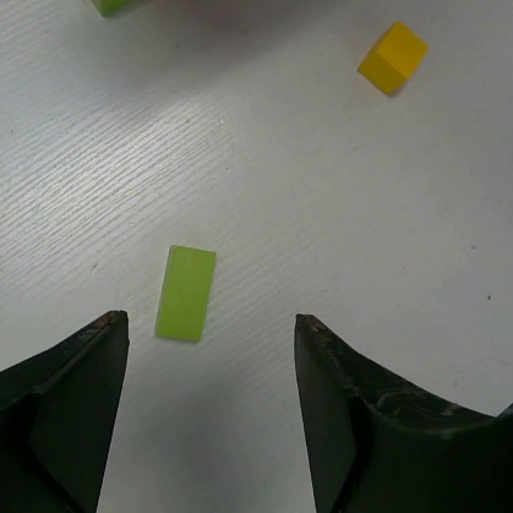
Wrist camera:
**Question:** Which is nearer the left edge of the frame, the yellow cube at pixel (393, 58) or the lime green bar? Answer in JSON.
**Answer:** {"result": "the lime green bar"}

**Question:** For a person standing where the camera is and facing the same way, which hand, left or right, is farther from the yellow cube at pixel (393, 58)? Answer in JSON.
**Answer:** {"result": "left"}

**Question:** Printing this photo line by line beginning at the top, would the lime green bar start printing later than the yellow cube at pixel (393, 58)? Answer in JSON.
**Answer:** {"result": "yes"}

